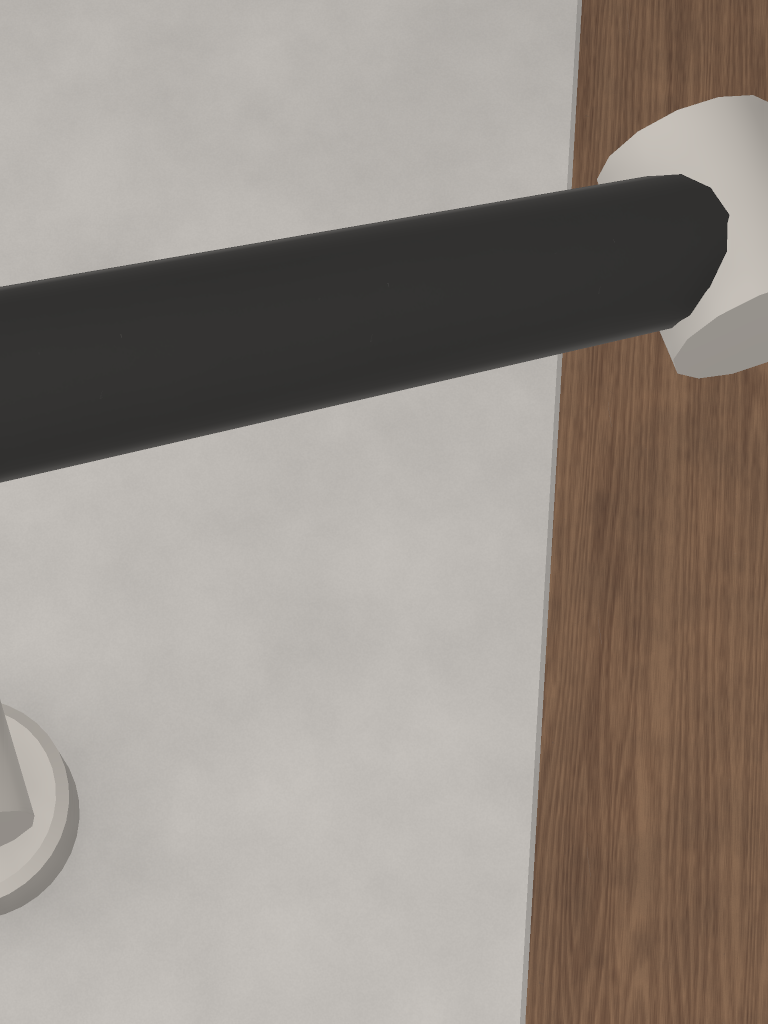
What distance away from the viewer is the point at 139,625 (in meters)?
0.82

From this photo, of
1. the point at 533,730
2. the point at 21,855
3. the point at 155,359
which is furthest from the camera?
the point at 533,730

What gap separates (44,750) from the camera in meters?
0.77

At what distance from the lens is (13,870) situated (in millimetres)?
751

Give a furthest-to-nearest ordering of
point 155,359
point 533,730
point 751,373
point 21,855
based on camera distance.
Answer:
point 751,373
point 533,730
point 21,855
point 155,359

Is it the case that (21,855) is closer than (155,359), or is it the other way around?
(155,359)

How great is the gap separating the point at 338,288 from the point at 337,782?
1.015ft

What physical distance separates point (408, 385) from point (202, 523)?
0.28m

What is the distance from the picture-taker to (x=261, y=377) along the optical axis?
515mm

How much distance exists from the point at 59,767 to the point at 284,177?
261 mm

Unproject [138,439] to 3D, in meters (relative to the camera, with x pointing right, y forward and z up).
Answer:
(-0.056, 0.503, 0.017)

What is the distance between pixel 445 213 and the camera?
567 millimetres

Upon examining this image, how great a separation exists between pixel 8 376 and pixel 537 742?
37.3 cm

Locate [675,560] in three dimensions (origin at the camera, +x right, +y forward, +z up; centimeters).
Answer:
(22.6, 170.2, -3.8)

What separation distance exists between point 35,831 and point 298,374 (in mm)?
291

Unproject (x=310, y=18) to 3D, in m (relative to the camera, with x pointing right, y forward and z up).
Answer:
(-0.030, 0.903, 0.203)

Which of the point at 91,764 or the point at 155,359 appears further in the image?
the point at 91,764

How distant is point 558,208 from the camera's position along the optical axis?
57.9 centimetres

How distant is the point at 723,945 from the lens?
160.3 cm

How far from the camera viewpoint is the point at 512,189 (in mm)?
876

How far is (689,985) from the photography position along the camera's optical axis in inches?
62.73

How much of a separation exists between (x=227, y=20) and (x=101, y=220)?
10.3 cm
